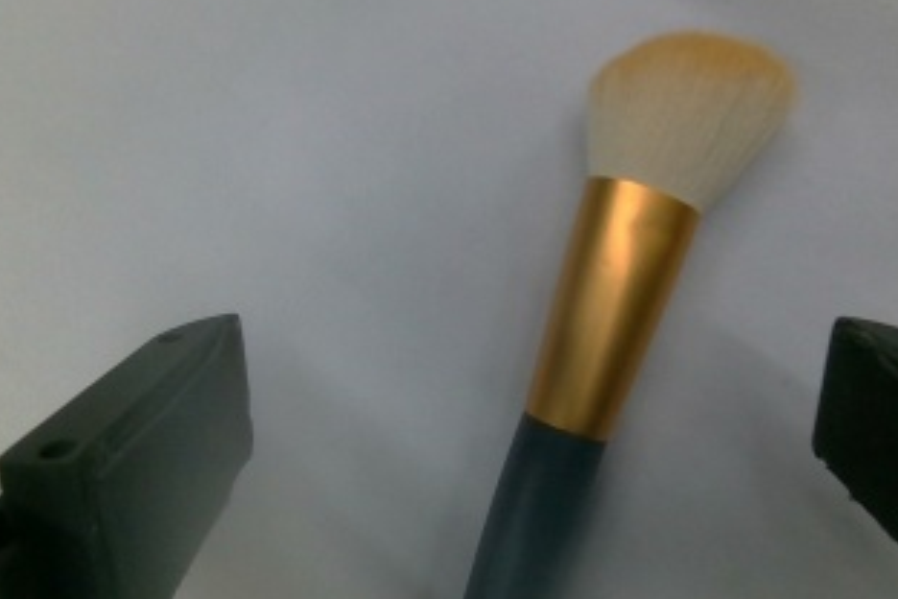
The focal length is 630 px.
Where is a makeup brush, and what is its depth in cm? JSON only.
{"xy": [692, 93], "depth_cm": 10.8}
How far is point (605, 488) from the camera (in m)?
0.13
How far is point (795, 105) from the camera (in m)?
0.12
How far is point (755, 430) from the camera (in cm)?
12.2
